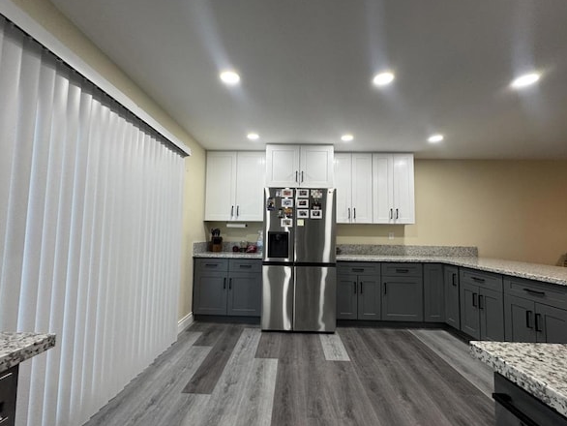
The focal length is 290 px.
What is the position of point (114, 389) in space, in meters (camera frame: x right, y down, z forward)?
(-1.22, 1.28, 2.13)

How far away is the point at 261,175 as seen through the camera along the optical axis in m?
4.40

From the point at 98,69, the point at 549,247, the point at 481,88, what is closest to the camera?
the point at 98,69

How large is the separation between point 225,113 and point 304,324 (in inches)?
104

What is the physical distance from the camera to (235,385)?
2.31 m

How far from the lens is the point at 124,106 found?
2.17 m

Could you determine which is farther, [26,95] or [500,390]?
[26,95]

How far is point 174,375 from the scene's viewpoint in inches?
97.1

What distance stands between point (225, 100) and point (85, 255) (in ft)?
5.78

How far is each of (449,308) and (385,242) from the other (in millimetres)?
1256

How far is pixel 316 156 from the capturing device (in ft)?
13.5

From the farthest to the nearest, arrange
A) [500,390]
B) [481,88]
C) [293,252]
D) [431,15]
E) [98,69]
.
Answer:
[293,252] → [481,88] → [98,69] → [431,15] → [500,390]

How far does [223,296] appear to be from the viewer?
13.1 feet

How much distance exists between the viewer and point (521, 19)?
5.58ft

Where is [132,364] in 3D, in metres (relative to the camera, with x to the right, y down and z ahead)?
(-1.21, 1.22, 2.35)

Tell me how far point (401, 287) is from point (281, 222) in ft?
5.98

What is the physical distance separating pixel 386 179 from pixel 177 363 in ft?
11.6

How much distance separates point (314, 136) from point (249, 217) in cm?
150

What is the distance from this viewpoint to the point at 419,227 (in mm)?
4596

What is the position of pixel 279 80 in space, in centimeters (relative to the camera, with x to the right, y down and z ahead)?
(-3, -107, 242)

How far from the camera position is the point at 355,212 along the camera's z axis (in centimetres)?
429

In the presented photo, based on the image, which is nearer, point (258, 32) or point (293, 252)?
point (258, 32)

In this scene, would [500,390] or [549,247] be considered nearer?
[500,390]
